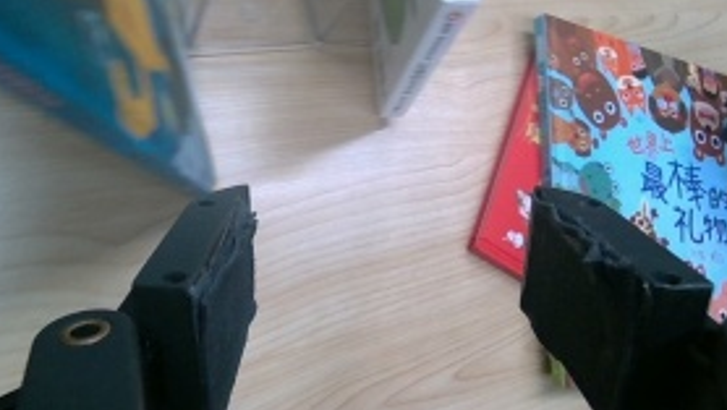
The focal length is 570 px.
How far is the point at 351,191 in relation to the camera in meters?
0.34

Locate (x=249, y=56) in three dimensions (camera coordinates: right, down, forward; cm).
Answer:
(-6.6, -8.6, 32.6)

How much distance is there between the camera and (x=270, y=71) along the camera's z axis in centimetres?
33.0

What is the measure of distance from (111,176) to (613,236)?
25.2 centimetres

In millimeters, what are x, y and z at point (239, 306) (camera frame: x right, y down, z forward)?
(-20, 16, 90)

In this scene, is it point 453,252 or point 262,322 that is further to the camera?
point 453,252

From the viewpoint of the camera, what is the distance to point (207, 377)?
75 mm

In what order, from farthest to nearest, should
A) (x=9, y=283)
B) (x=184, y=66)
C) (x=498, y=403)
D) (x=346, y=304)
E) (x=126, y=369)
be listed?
(x=498, y=403) → (x=346, y=304) → (x=184, y=66) → (x=9, y=283) → (x=126, y=369)

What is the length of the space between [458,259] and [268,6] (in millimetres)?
188

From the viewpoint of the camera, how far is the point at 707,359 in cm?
7.3

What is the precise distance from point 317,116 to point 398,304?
0.12 meters

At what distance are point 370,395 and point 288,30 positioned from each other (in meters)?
0.21

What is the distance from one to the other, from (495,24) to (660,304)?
0.38m

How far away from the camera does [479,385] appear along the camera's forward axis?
1.142 feet

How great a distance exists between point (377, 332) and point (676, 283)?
0.855 feet

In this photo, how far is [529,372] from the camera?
368 mm

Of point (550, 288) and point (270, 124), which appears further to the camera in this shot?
point (270, 124)

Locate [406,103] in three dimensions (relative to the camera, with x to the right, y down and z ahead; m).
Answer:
(0.024, -0.058, 0.331)

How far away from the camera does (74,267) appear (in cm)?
26.1

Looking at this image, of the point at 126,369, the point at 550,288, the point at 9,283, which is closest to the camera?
the point at 126,369

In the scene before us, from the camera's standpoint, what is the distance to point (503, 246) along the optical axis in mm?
364

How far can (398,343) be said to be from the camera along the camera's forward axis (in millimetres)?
330

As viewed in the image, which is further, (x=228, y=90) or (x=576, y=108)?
(x=576, y=108)
